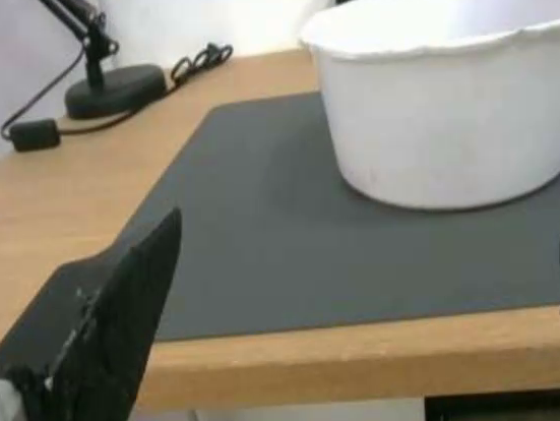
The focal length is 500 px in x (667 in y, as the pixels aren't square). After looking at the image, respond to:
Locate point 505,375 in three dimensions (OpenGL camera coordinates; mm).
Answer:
(121, -66, -250)

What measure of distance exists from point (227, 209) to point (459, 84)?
212 millimetres

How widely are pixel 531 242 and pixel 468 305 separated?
0.070 metres

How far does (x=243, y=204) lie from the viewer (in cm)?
43.5

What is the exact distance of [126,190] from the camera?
1.698ft

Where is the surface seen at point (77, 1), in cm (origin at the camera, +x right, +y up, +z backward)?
(-29.1, 22.9, -76.4)

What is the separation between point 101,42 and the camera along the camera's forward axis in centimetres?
78.1

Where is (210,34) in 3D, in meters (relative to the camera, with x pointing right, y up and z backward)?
(-0.121, 0.242, -0.931)

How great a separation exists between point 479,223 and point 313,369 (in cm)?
15.0

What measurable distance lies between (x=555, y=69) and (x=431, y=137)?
0.279 ft

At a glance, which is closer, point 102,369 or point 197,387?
point 102,369

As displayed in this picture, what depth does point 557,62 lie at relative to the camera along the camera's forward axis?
30.3 cm

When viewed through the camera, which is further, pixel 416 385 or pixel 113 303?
pixel 416 385

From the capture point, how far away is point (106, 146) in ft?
2.116

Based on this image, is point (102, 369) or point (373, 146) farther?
point (373, 146)

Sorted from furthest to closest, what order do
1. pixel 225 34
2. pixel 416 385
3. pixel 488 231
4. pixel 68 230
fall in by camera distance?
pixel 225 34 → pixel 68 230 → pixel 488 231 → pixel 416 385

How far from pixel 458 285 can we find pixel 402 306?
0.121ft

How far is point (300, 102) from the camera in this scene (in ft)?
2.086

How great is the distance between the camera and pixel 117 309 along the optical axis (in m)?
0.098

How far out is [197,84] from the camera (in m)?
0.825

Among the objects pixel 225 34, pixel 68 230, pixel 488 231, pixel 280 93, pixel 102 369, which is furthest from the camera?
pixel 225 34

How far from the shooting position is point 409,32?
491 millimetres

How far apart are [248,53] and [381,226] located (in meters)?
0.623
